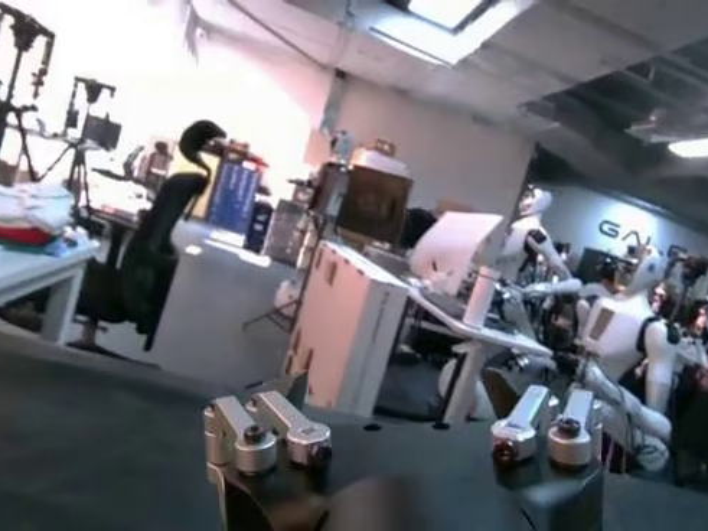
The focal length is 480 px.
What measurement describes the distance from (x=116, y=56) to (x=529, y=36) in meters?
5.47

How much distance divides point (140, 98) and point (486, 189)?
5689 millimetres

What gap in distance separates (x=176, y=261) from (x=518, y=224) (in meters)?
2.08

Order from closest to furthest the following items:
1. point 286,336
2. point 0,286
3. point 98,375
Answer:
point 98,375
point 0,286
point 286,336

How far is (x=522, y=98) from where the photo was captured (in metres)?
6.65

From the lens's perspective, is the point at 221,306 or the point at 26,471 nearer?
the point at 26,471

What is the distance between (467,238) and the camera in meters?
2.59

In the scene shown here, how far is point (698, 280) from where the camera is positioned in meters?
2.36

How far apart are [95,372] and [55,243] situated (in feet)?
1.73

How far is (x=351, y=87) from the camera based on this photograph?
25.449 feet

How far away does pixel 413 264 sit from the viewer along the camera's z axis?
10.087ft

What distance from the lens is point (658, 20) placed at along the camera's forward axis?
384.5cm

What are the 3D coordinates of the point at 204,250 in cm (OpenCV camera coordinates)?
(-167.5, -16.9, 541.0)

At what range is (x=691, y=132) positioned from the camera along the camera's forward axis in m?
5.35

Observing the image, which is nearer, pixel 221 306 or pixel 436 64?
pixel 221 306

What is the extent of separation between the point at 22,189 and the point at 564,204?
7549mm

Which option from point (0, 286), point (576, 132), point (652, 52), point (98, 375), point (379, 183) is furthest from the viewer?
point (576, 132)

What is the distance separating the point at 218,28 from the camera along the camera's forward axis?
7498 millimetres

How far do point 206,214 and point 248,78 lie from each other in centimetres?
226.4

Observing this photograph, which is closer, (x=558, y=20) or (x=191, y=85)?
(x=558, y=20)

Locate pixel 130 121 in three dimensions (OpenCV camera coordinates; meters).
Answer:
(-3.368, -2.164, 7.312)

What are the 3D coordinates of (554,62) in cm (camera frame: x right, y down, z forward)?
(228.1, -230.0, 525.6)

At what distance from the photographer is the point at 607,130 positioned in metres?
6.95
